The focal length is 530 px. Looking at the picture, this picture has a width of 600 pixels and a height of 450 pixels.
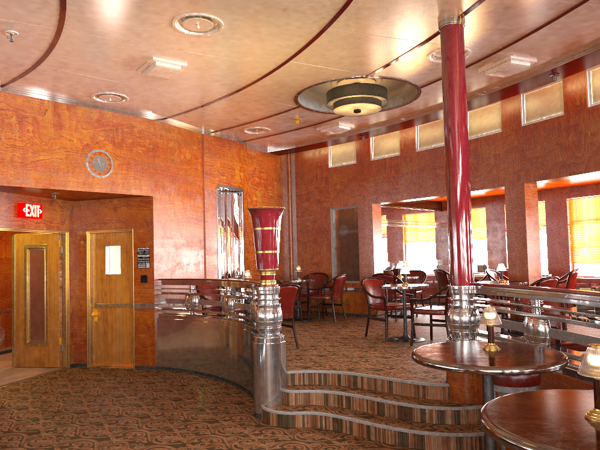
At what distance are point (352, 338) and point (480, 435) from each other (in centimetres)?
320

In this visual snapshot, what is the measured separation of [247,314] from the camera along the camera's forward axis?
6.40 m

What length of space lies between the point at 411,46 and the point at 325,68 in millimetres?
1015

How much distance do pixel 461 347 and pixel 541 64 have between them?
409 centimetres

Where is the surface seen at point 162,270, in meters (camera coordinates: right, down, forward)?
(-1.99, 0.66, 7.70)

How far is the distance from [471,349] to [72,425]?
3868 millimetres

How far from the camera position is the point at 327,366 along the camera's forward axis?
5475mm

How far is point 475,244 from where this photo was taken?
36.9 feet

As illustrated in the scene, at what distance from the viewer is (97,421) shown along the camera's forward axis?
5143mm

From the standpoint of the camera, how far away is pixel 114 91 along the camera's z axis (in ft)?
21.5

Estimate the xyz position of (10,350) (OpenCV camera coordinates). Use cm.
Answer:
(-503, 218, 927)

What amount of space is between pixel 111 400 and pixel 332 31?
4.54 metres

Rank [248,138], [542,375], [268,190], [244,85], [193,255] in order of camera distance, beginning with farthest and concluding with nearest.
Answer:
[268,190]
[248,138]
[193,255]
[244,85]
[542,375]

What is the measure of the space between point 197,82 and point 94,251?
10.7 feet

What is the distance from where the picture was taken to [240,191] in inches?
366

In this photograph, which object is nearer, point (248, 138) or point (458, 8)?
point (458, 8)

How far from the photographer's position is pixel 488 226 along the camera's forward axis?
10.9 metres

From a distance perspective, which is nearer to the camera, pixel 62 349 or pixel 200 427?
pixel 200 427

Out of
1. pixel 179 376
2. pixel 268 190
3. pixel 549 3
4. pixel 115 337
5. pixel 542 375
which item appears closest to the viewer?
pixel 542 375

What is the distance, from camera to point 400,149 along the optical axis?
30.4ft

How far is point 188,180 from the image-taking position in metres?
8.31

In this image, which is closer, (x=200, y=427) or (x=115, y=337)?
(x=200, y=427)

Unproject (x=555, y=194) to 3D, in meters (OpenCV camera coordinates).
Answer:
(4.72, -0.57, 9.84)
